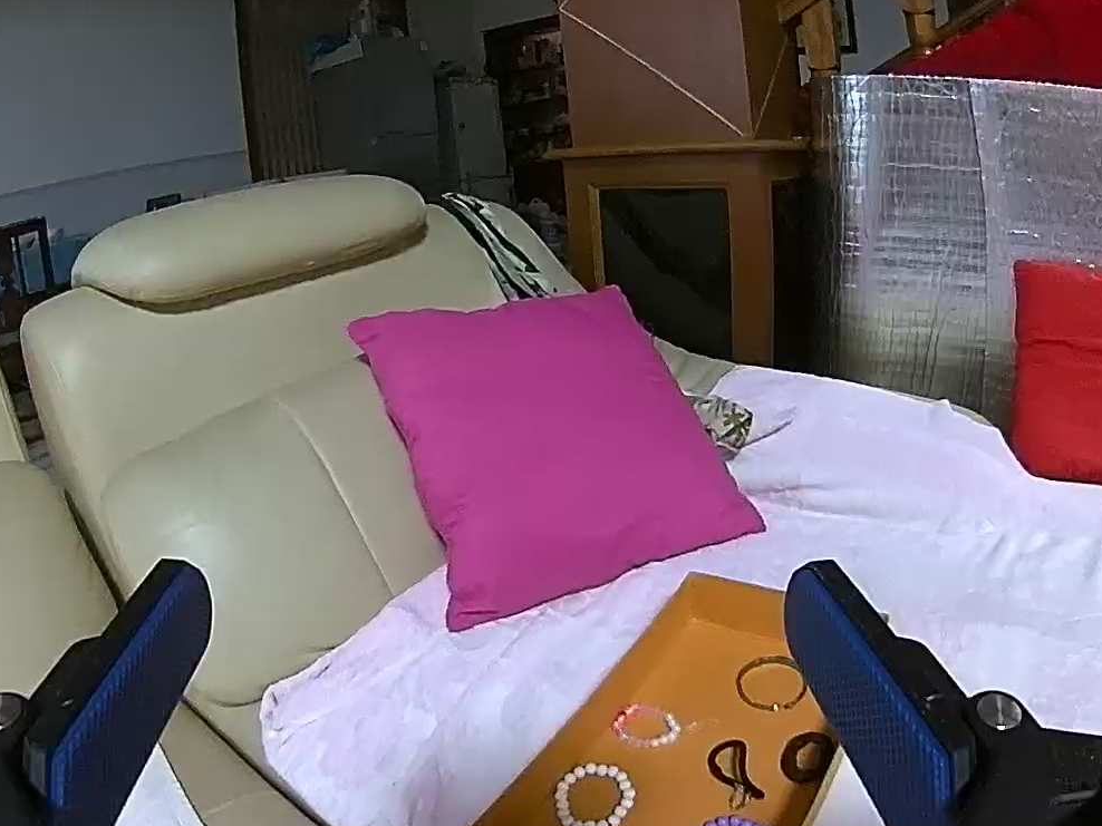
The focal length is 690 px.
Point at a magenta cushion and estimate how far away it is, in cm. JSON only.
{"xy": [563, 467], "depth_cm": 71.9}
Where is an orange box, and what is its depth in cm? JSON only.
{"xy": [713, 628], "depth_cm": 60.2}
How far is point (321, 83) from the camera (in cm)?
450.3
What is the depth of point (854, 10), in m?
3.613
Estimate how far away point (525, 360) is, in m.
0.780
